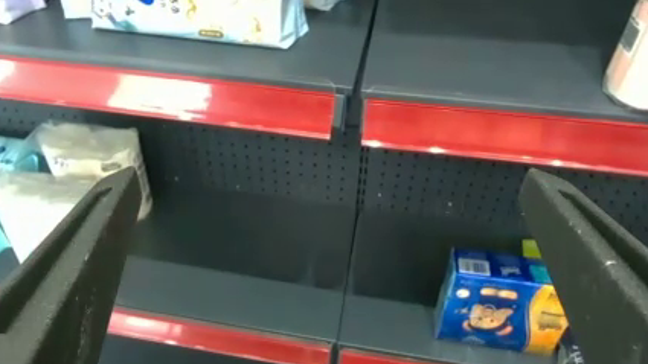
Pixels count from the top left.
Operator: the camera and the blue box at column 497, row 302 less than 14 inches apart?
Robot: no
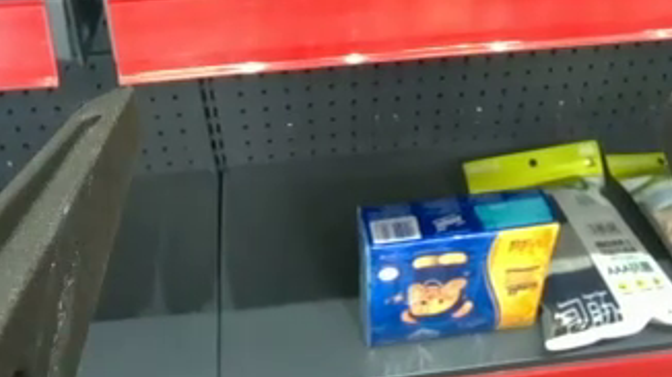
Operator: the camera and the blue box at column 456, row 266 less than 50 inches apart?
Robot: yes
